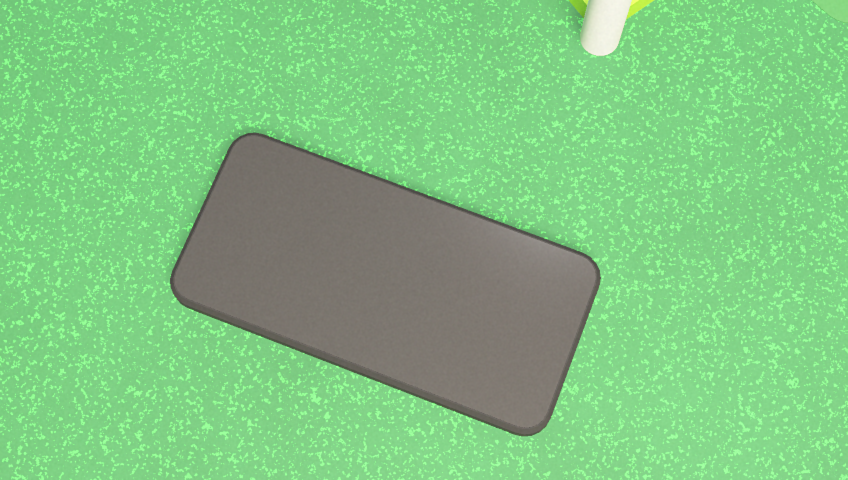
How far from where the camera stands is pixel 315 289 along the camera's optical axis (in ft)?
1.655

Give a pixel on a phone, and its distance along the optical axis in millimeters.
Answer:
(387,283), 505 millimeters

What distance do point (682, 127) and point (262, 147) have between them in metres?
0.156

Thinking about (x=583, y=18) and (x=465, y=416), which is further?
(x=583, y=18)

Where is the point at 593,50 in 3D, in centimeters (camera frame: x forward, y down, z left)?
(53.7, -7.1, -6.4)

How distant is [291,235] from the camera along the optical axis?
1.674 feet

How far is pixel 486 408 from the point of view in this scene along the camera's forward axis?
0.492m

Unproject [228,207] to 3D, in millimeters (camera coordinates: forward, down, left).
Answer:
(513, -12, 70)

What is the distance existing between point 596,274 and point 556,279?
0.047 ft

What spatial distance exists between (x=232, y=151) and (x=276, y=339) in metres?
0.072

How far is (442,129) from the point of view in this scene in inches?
20.90

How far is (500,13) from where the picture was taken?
54.5 cm

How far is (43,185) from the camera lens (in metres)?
0.524

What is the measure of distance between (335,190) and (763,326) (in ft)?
0.528

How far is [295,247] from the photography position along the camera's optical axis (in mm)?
509

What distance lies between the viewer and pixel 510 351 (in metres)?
0.498
